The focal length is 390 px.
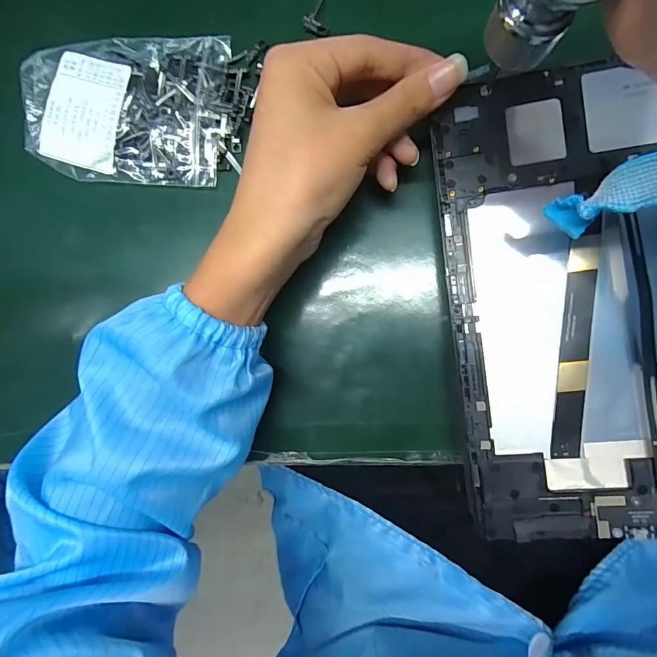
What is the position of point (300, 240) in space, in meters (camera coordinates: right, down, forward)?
(-0.014, -0.043, 0.190)

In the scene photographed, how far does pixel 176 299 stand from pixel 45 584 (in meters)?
0.17

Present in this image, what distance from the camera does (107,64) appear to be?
0.26 metres

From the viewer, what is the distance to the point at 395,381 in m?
0.24

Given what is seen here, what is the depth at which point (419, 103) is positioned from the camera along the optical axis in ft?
0.64

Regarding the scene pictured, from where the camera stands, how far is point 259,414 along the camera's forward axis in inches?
9.10

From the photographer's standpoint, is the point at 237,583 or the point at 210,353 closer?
the point at 210,353

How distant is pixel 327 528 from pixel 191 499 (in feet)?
0.68

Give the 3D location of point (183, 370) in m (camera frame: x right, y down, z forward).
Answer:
(-0.069, 0.020, 0.186)

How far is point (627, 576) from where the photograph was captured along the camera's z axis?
1.039 ft

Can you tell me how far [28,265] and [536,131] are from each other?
1.996ft

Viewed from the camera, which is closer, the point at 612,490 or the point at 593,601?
the point at 612,490

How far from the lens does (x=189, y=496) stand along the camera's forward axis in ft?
0.74

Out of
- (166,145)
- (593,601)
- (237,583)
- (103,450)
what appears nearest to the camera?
(103,450)

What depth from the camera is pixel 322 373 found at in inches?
9.81

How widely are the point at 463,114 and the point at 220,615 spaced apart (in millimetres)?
1285

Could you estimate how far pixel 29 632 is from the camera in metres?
0.18

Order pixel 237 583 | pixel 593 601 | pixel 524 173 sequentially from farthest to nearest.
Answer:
pixel 237 583, pixel 593 601, pixel 524 173

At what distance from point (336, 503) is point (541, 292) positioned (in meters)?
0.28

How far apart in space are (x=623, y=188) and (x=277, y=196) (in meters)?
0.14

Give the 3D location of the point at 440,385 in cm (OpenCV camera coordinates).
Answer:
(6.8, 3.5, 23.8)

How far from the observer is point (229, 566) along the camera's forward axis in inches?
42.64

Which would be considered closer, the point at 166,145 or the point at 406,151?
the point at 406,151
